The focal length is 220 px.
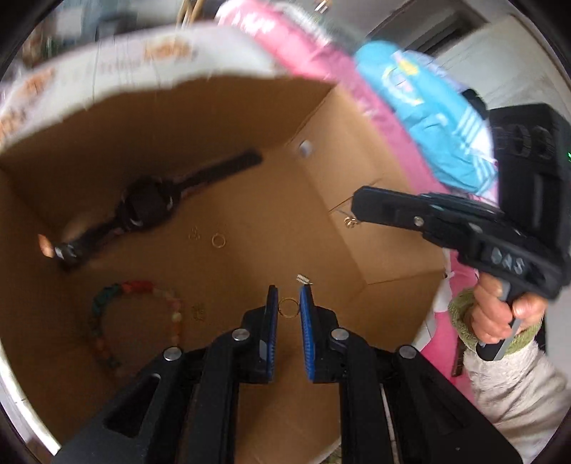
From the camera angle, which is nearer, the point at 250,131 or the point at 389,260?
the point at 250,131

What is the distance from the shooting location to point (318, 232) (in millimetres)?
250

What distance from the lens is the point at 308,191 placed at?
0.259 m

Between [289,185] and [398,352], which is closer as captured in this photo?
[398,352]

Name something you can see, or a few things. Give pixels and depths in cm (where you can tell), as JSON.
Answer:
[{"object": "earring", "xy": [349, 222], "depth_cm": 24.1}, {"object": "gold ring", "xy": [288, 307]}, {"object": "cardboard box", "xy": [374, 228]}]

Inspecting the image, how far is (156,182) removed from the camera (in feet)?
0.554

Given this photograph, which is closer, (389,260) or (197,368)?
(197,368)

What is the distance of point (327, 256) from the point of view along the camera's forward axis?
246 millimetres

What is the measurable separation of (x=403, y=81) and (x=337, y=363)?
2.110 feet

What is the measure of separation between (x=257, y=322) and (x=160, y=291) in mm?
118

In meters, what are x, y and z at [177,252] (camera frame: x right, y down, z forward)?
(-0.094, 0.010, 0.175)

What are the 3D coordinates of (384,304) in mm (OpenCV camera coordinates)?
(96, 62, 192)

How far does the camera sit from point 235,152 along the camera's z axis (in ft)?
0.697

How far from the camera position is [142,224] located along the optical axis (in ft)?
0.512

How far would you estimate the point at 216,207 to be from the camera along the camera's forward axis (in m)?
0.204

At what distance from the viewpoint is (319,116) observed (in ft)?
0.675

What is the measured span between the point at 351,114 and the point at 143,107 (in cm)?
17.7

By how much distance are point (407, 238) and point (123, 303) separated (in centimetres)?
26.2
